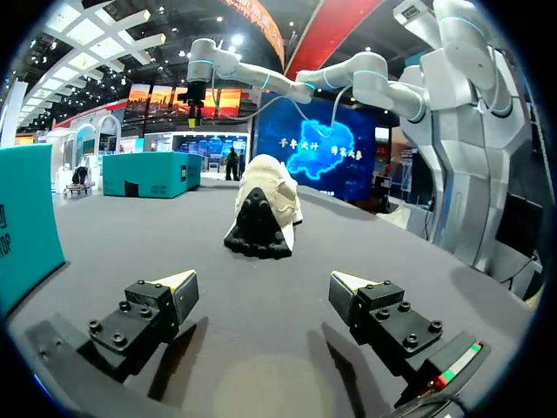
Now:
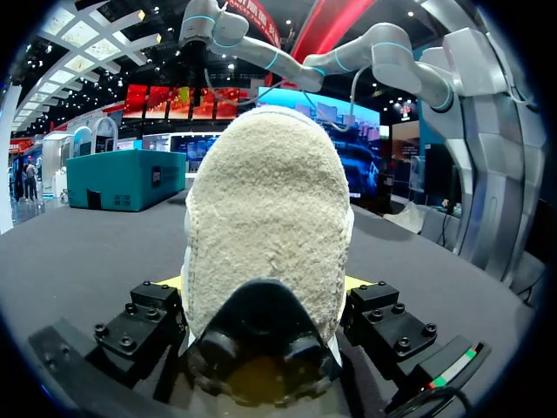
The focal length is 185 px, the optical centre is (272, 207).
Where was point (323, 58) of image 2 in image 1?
[313, 76]
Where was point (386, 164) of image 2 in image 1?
[384, 166]
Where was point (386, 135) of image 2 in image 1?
[386, 138]
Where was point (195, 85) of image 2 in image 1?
hidden
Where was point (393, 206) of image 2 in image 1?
[389, 207]
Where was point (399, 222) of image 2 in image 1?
[391, 220]
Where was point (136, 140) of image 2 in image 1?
[138, 138]
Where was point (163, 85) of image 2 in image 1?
[165, 85]
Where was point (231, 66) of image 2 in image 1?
hidden
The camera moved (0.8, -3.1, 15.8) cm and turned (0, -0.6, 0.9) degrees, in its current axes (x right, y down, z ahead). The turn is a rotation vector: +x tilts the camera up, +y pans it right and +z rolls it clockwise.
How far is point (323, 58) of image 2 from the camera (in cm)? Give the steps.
In image 1: (313, 76)
Lens distortion: too large to triangulate
Estimated depth ≈ 47.3 cm
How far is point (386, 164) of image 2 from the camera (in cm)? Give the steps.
In image 1: (384, 166)
Lens distortion: too large to triangulate
Estimated depth ≈ 453.4 cm
